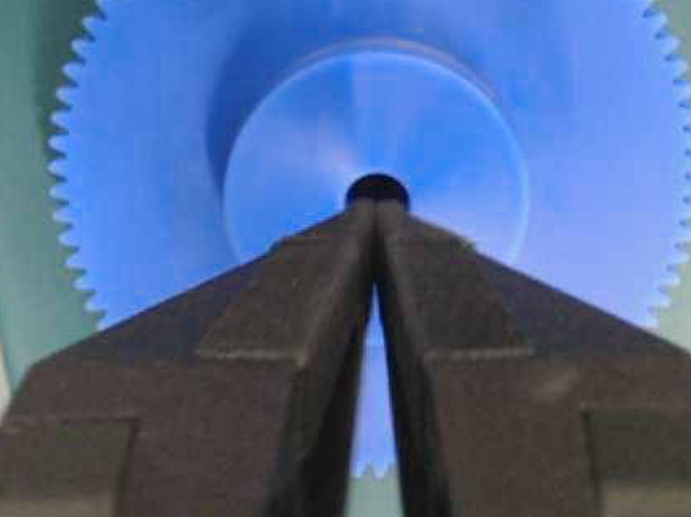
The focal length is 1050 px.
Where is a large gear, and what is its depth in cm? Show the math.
Location: (389, 5)
Endpoints: (59, 86), (690, 86)
Size in the image = 690 - 59 = 631 px
True size ≈ 12.3 cm
Distance from the camera = focal length · true size / size in the image = 1050 · 12.3 / 631 = 20.5 cm
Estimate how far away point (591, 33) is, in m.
0.200
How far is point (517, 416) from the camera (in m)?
0.090
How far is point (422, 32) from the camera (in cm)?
19.9
